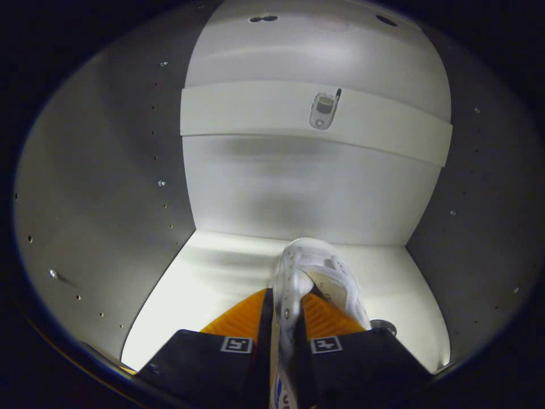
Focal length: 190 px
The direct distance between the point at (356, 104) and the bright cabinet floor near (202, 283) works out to 28.6 cm.
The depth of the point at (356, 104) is 16.5 cm.
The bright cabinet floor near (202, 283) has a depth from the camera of 17.8 cm.
